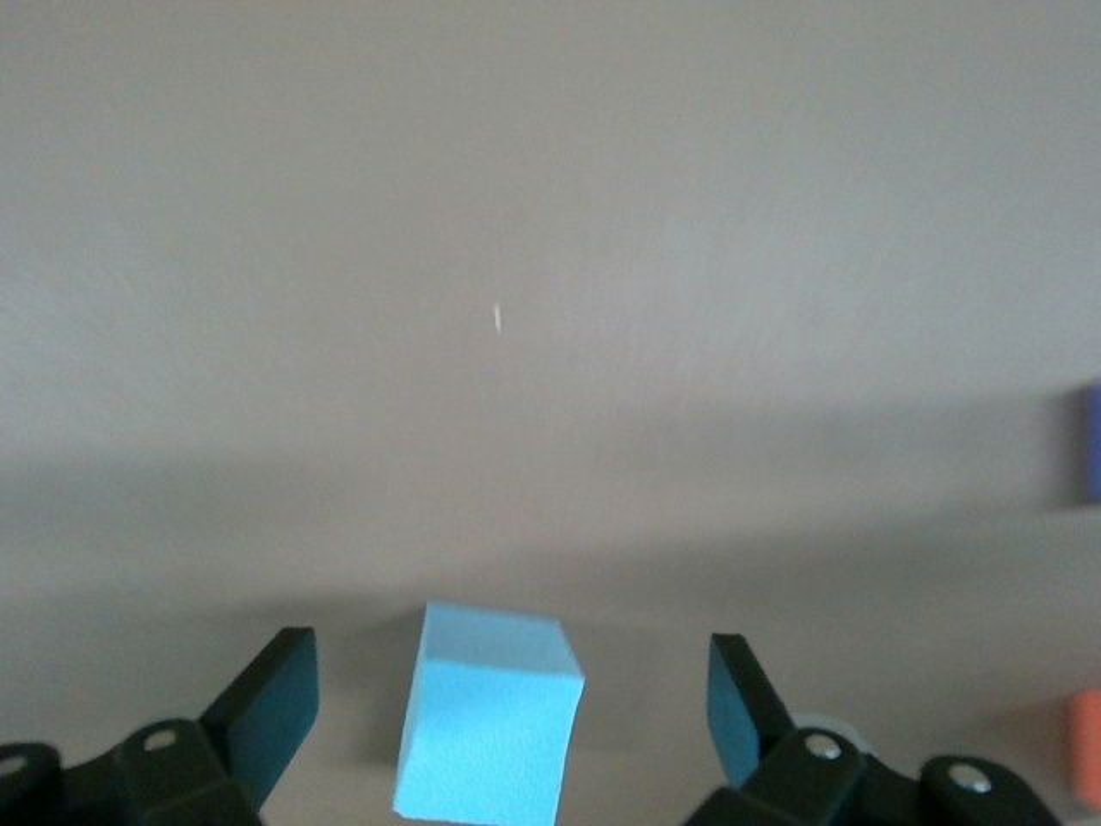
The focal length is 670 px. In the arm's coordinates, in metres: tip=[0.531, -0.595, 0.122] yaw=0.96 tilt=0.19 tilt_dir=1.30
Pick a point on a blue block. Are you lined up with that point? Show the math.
Blue block: pixel (489, 713)
Going straight down, the gripper lands at: (481, 559)
Error right in the picture ≈ -0.003 m
Error up in the picture ≈ -0.033 m
Picture right, in the arm's axes = (cos(yaw), sin(yaw)) = (cos(0.96), sin(0.96)) = (0.574, 0.819)
Picture up, in the arm's axes = (-sin(yaw), cos(yaw)) = (-0.819, 0.574)
Move = error right · picture right + error up · picture up = -0.003 · (0.574, 0.819) + (-0.033) · (-0.819, 0.574) = (0.025, -0.021) m
Goal = tip + move = (0.531, -0.595) + (0.025, -0.021) = (0.556, -0.616) m
Distance to move = √(0.025² + (-0.021)²) = 0.033 m
Lined up (within 0.02 m)? 0.033 ≥ 0.02, so no
